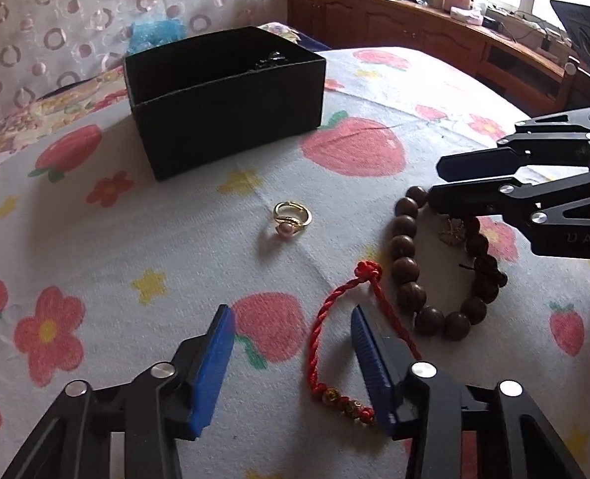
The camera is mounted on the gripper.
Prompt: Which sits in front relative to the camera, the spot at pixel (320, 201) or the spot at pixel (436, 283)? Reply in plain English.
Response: Should be the spot at pixel (436, 283).

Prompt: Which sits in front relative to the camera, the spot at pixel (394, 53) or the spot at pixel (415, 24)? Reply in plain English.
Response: Should be the spot at pixel (394, 53).

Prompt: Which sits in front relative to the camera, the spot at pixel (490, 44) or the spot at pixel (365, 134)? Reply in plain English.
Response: Should be the spot at pixel (365, 134).

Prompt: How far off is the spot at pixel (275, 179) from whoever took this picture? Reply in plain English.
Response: Somewhere near 18.4 centimeters.

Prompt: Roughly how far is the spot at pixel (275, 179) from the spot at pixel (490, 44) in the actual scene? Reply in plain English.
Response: Best guess: 129.6 centimeters.

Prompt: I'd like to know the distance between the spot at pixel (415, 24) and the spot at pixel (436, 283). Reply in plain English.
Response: Estimated: 151.2 centimeters.

